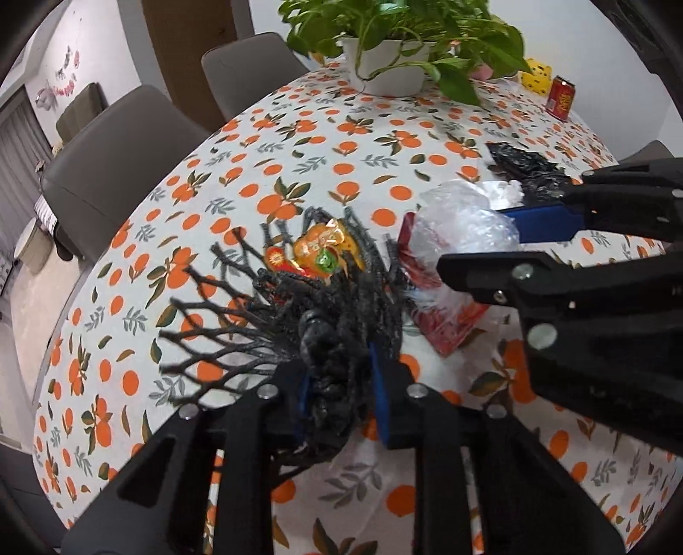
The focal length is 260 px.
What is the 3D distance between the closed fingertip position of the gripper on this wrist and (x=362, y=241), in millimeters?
62

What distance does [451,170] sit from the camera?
24.1 centimetres

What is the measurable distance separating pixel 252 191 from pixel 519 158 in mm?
273

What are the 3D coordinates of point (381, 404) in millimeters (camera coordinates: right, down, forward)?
(12, 42, 79)

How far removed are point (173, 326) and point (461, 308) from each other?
0.643ft

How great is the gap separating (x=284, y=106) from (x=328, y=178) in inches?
9.43

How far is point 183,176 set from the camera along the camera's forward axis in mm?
274

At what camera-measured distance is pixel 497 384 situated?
13.2 centimetres

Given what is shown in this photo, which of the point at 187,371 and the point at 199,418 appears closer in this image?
the point at 199,418

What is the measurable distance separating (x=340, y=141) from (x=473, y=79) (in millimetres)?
523

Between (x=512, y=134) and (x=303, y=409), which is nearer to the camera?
(x=303, y=409)

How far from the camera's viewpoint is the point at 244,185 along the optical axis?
24.6 centimetres

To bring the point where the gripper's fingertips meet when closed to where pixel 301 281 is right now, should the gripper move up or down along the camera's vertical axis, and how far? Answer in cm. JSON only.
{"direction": "up", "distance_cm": 3.3}

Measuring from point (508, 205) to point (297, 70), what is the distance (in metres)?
0.982

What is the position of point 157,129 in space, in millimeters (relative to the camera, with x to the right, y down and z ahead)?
(-421, -335, 410)

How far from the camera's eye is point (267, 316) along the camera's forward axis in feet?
0.454

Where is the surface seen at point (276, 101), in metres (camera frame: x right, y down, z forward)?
(-0.120, -0.314, 0.381)

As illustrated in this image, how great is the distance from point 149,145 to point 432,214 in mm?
604

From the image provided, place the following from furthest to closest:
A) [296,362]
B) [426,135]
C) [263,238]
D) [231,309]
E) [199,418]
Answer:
[426,135], [263,238], [231,309], [296,362], [199,418]

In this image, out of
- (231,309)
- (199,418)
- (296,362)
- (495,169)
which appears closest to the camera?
(199,418)

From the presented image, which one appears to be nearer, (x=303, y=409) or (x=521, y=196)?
(x=303, y=409)

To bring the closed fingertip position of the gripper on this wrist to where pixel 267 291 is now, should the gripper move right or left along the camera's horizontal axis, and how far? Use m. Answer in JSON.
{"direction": "left", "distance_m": 0.041}

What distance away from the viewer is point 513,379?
0.132 metres

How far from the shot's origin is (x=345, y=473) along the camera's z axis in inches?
4.52

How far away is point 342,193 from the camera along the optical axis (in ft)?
0.746

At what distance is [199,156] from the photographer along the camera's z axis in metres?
0.297

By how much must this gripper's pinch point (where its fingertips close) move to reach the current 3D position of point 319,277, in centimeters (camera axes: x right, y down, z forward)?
(-1.3, -3.5, 1.7)
